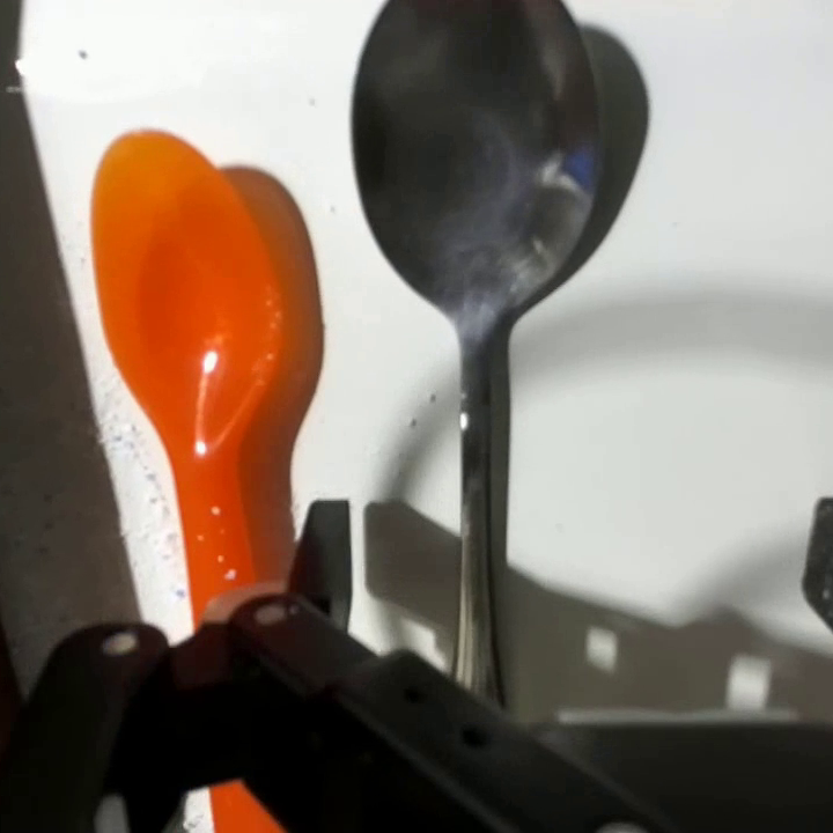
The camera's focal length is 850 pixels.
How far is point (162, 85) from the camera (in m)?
0.147
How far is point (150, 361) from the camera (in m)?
0.155
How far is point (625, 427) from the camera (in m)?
0.160
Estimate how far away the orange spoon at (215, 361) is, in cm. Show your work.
True size ≈ 3.2 cm
Edge pixels: (130, 389), (293, 337)
Size in the image = √((293 − 130)² + (389 − 337)²) = 171 px
Depth = focal length × true size ÷ size in the image = 850 × 3.2 ÷ 171 = 15.9 cm
